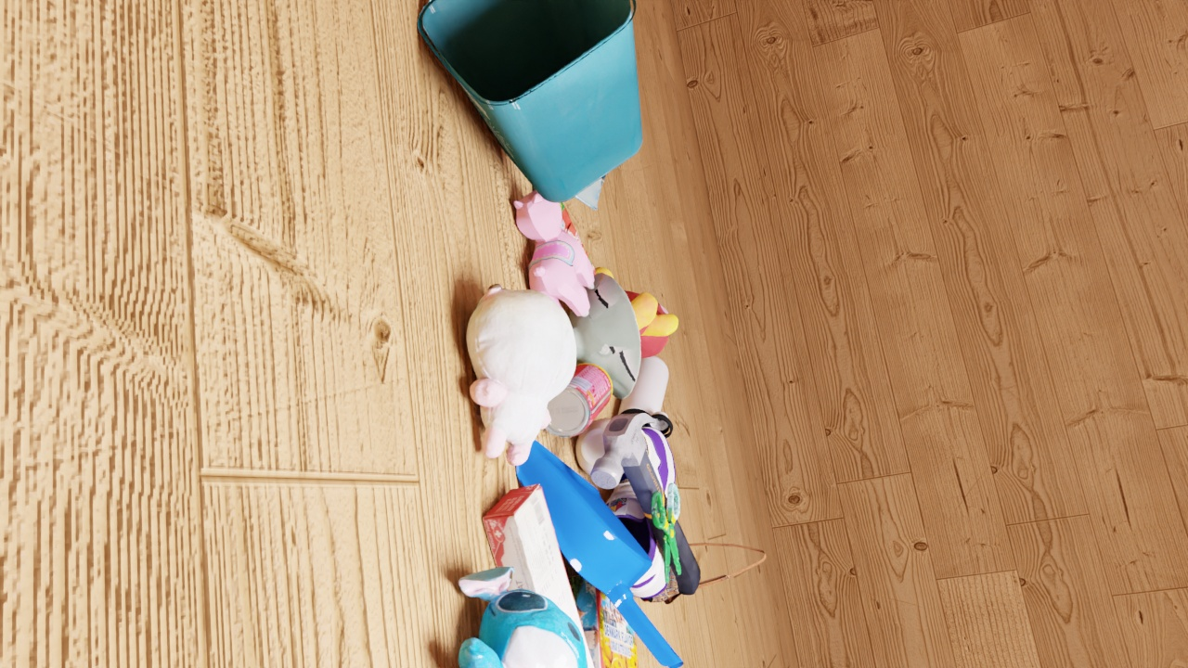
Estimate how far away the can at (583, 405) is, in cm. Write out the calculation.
Edge pixels: (603, 370), (554, 435)
Actual span across the view: about 10.2 cm
Span in pixels = sqrt((603 - 554)^2 + (435 - 370)^2) = 81 px
Focal length: about 850 px
Depth = focal length * actual span / span in pixels = 850 * 10.2 / 81 = 107.0 cm
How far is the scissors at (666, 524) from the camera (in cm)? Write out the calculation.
Edge pixels: (663, 490), (666, 578)
Actual span across the view: about 11.2 cm
Span in pixels = sqrt((666 - 663)^2 + (578 - 490)^2) = 88 px
Depth = focal length * actual span / span in pixels = 850 * 11.2 / 88 = 108.2 cm
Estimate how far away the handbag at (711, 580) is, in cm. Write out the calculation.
Edge pixels: (646, 601), (767, 554)
Actual span across the view: about 19.1 cm
Span in pixels = sqrt((767 - 646)^2 + (601 - 554)^2) = 130 px
Depth = focal length * actual span / span in pixels = 850 * 19.1 / 130 = 124.9 cm
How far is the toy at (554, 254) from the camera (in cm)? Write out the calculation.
Edge pixels: (552, 201), (575, 315)
Actual span across the view: about 14.8 cm
Span in pixels = sqrt((575 - 552)^2 + (315 - 201)^2) = 116 px
Depth = focal length * actual span / span in pixels = 850 * 14.8 / 116 = 108.4 cm
